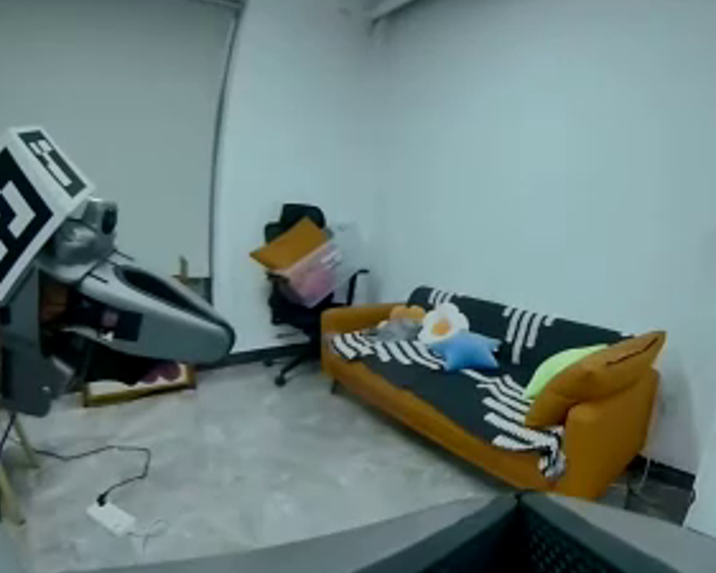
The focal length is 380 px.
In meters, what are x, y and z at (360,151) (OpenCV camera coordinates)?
(-0.020, -1.064, 3.110)

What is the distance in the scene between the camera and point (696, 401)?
3.884 ft

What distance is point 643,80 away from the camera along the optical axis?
4.455ft

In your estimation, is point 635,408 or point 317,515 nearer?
point 635,408

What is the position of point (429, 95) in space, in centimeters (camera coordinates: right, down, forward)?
(43.3, -138.7, 265.4)

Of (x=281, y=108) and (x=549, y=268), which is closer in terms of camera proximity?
(x=549, y=268)

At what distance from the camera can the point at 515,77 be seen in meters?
2.007

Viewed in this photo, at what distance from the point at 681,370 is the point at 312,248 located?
2.254m

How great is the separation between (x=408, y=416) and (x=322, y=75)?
8.233 feet

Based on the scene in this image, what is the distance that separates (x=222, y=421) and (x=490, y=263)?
169.8 centimetres

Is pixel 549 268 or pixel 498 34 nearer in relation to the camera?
pixel 549 268

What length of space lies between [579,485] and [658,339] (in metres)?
0.658

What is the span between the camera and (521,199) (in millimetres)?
1997

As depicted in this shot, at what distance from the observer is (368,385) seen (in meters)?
1.949

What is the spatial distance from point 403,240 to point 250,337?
4.251ft

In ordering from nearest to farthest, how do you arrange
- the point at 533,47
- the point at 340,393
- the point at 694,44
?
1. the point at 694,44
2. the point at 533,47
3. the point at 340,393

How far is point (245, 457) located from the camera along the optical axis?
1768mm

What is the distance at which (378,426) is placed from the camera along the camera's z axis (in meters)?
2.069

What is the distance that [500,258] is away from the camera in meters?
2.126

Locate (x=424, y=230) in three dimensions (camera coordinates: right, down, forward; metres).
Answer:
(0.441, -0.390, 2.681)

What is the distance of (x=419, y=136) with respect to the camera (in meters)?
2.735

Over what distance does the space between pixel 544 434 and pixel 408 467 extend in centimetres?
74.4

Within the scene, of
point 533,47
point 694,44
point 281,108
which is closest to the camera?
point 694,44
